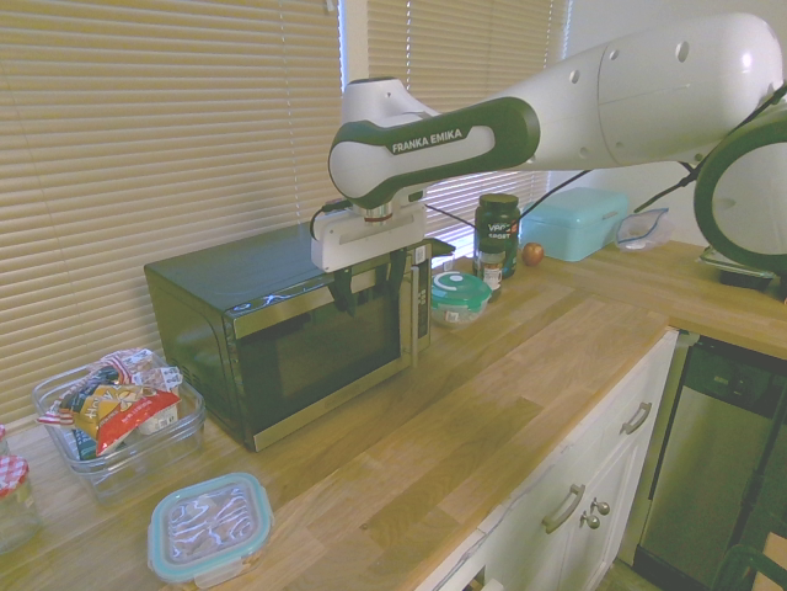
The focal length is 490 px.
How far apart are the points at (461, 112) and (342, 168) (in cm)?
15.3
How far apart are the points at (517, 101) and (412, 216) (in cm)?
35.4
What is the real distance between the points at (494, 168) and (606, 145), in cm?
9.6
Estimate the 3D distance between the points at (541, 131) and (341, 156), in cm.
21.9
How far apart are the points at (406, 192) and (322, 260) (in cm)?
17.9
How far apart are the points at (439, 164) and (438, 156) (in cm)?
0.7
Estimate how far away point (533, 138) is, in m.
0.43
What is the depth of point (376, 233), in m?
0.74
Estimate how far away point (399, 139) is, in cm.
49.8
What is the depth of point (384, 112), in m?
0.62
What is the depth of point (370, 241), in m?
0.74
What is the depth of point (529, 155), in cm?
44.3
